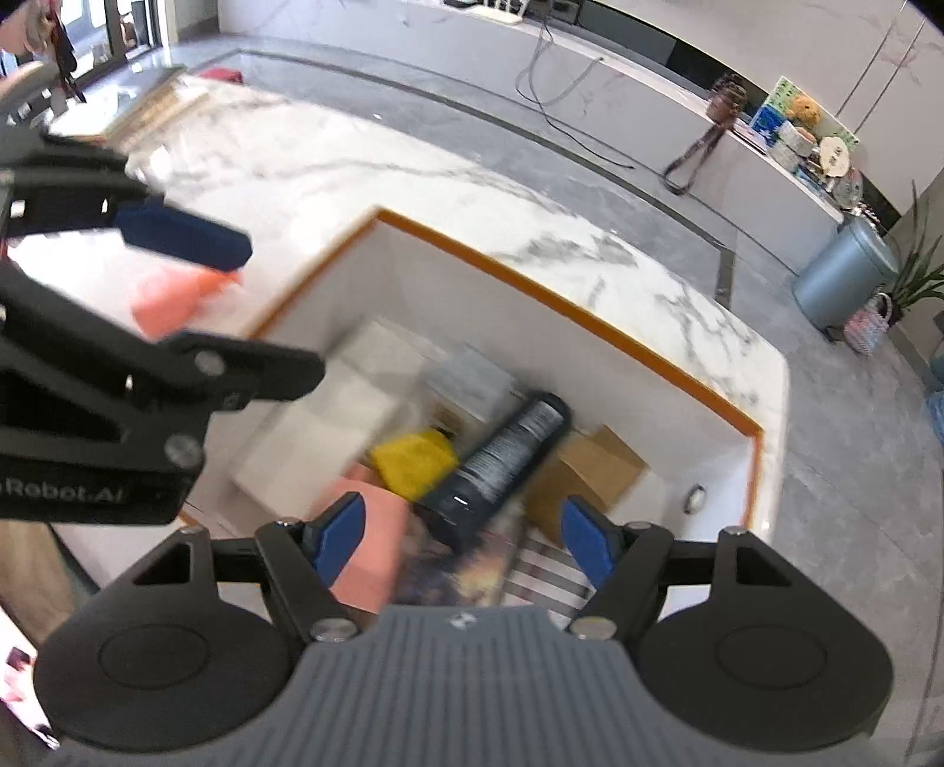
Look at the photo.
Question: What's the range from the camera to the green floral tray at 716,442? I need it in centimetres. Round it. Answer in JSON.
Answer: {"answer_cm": null}

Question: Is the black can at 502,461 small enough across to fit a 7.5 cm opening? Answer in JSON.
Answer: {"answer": true}

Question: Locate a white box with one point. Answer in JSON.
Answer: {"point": [336, 413]}

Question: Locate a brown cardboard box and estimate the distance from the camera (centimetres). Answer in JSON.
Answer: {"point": [596, 471], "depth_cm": 25}

